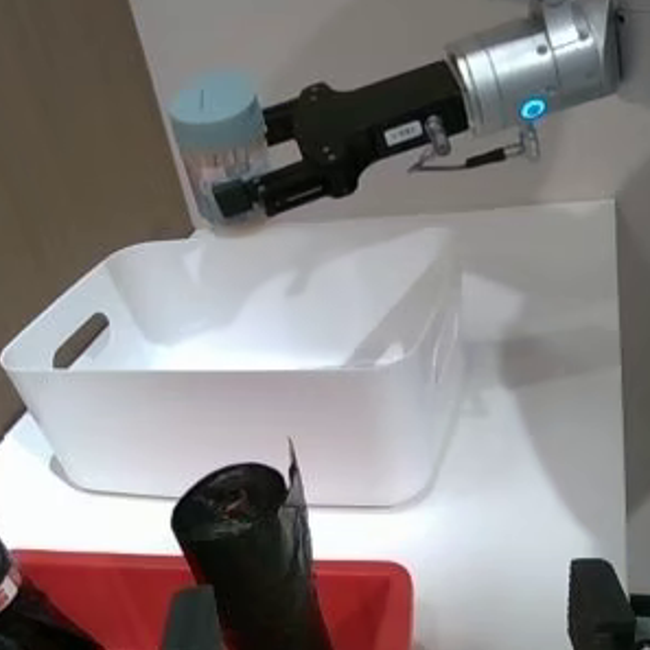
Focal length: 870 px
<question>Width of the lid greater than 2 cm?</question>
<answer>Yes.</answer>
<question>Depth reading at the lid?</question>
<answer>Approximately 46.1 cm.</answer>
<question>Straight-line distance, the lid @ (215,112) to the white box @ (314,335)?</question>
<answer>Approximately 30.5 cm.</answer>
